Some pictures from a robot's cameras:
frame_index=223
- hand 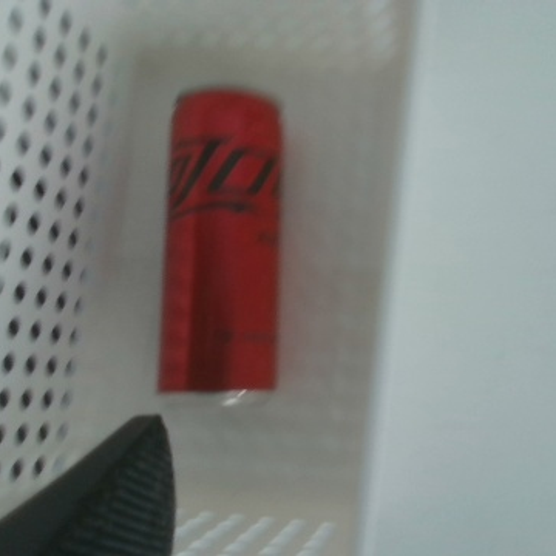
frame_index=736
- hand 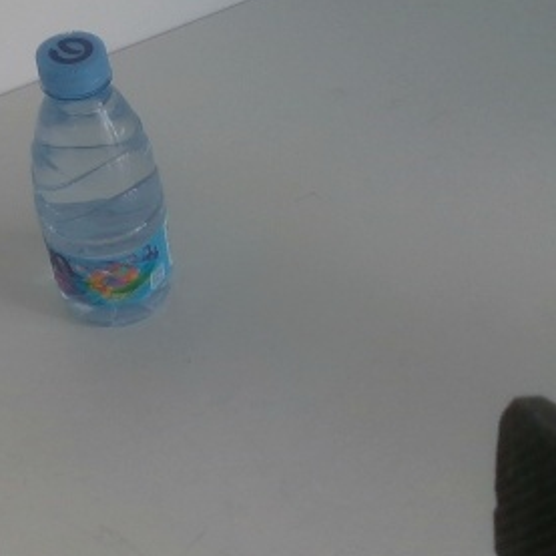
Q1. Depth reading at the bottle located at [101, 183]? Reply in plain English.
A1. The z-distance from the camera to the bottle located at [101, 183] is 411 millimetres.

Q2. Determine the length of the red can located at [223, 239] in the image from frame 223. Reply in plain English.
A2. The longest measurement of the red can located at [223, 239] in the image from frame 223 is around 135 millimetres.

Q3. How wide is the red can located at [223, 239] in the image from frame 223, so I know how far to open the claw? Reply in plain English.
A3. To grasp the red can located at [223, 239] in the image from frame 223, the gripper must open about 50 millimetres.

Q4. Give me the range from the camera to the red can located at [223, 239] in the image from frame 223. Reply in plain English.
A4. The red can located at [223, 239] in the image from frame 223 appears at a camera distance of 308 millimetres.

